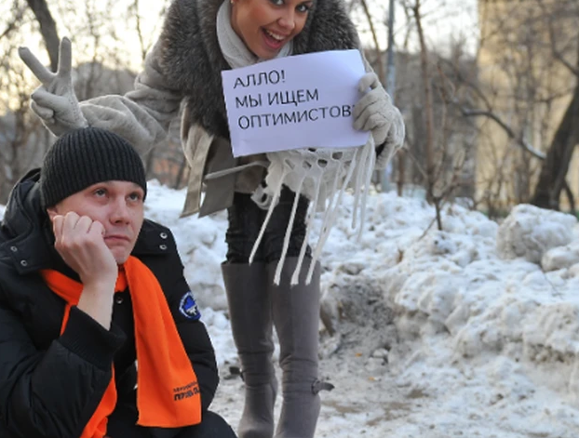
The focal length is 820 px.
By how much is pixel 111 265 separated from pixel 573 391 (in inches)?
82.2

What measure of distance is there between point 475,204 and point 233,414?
6313 mm

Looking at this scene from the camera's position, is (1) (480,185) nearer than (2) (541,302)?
No

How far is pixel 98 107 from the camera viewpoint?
2.52 metres

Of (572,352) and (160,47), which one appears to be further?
(572,352)

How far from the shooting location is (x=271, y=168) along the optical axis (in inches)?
104

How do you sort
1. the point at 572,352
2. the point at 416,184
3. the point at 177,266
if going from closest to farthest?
the point at 177,266 → the point at 572,352 → the point at 416,184

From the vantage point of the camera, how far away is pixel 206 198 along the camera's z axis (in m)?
2.78

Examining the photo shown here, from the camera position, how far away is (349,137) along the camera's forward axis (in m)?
2.45

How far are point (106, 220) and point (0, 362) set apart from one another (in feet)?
1.37

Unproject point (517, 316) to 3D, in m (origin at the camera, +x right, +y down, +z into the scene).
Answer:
(0.99, 0.43, 3.64)

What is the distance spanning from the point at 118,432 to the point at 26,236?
0.54 metres

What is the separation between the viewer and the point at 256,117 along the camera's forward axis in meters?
2.49

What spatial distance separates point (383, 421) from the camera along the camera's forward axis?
3.20 m

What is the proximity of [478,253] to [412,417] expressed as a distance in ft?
5.23

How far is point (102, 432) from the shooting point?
194 cm

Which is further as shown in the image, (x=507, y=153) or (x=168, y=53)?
(x=507, y=153)

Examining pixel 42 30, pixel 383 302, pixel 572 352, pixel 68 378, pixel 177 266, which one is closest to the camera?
pixel 68 378

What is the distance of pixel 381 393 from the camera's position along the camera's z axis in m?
3.70

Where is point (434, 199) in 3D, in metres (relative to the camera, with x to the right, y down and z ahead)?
(1.03, -0.14, 5.94)

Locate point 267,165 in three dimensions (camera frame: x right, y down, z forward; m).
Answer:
(-0.07, -0.17, 2.69)

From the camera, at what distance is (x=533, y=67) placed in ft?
49.9

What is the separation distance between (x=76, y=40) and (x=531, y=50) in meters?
7.05
